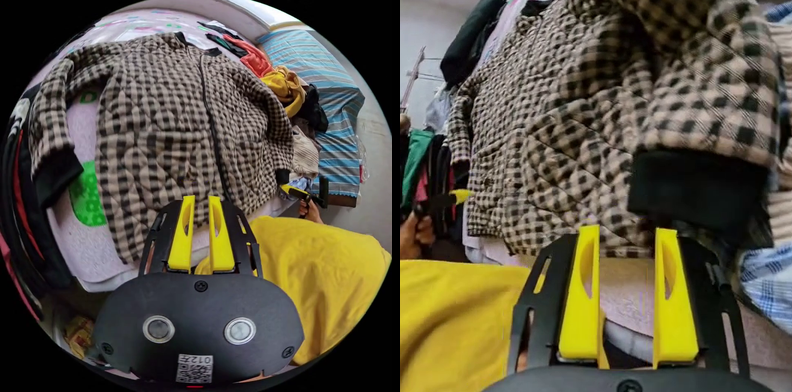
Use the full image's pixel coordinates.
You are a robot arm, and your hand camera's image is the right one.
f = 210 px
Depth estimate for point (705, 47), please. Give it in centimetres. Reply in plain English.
In camera coordinates, point (705, 47) has a depth of 14.7 centimetres.
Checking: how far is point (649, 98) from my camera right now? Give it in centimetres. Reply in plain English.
The estimated depth of point (649, 98) from the camera is 24.4 centimetres.
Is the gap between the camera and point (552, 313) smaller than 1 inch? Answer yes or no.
no
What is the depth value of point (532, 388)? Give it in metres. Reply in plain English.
Measured from the camera, point (532, 388) is 0.037 metres away.
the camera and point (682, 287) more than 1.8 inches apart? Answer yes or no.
yes
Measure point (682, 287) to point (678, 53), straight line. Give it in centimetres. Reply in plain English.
The distance of point (682, 287) from point (678, 53) is about 24.4 centimetres.
